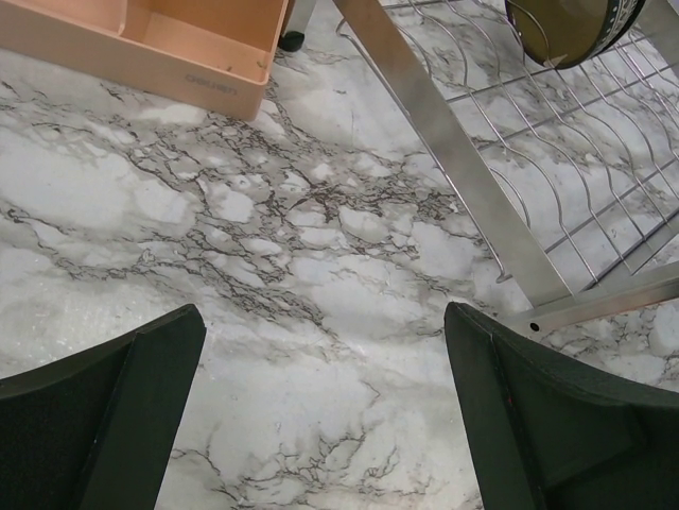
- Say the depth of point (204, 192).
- 26.5 centimeters
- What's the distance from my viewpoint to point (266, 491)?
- 23.6 centimeters
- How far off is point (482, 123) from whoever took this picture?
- 37.1 centimeters
